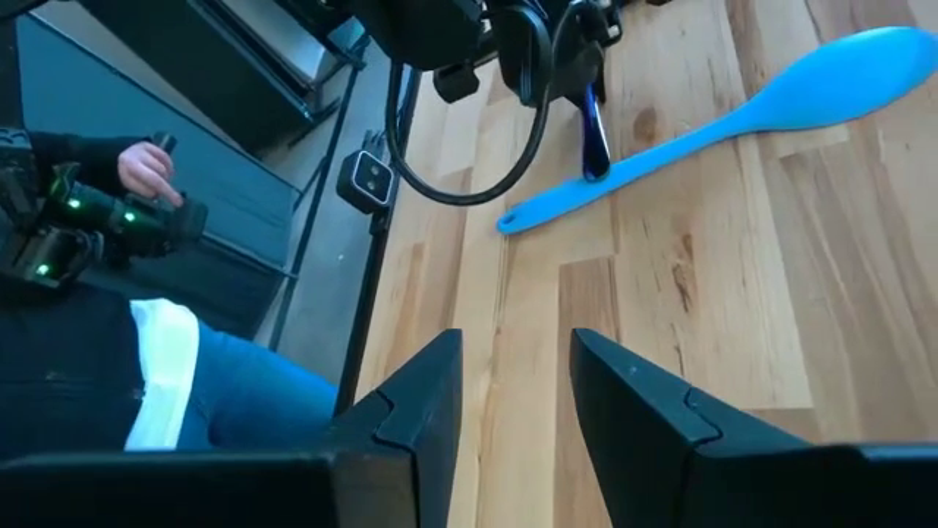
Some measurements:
- how to center the jaws on the utensil located at column 865, row 68? left or right, up or down, how much
- 20.9 centimetres right; 6.6 centimetres up
- how far forward along the approach axis is the utensil located at column 865, row 68 relative to the finger tips
- 19.3 centimetres
